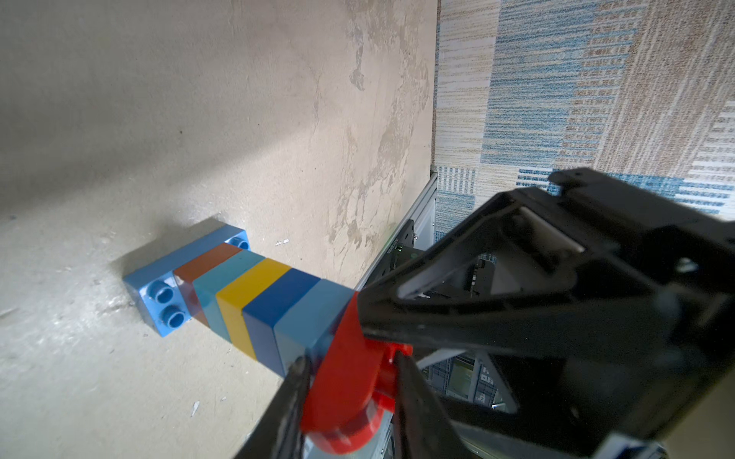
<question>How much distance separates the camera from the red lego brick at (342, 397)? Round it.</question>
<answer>It's roughly 8 cm from the lens.</answer>
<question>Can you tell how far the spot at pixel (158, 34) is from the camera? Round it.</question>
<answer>It's roughly 12 cm from the lens.</answer>
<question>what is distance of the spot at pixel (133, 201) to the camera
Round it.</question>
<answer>Roughly 13 cm.</answer>
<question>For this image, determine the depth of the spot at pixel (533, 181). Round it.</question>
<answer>I'd estimate 57 cm.</answer>
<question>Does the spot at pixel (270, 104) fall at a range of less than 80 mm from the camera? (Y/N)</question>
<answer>N.</answer>
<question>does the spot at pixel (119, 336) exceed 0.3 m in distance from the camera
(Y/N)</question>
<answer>N.</answer>
